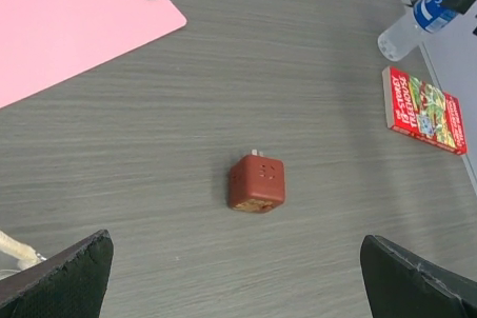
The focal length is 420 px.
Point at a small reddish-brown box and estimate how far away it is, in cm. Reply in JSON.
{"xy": [256, 177], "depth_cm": 50.7}
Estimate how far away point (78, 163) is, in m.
0.47
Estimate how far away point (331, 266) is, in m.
0.59
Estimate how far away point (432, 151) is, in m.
0.79
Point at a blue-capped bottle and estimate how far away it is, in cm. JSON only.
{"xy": [428, 18], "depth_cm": 73.4}
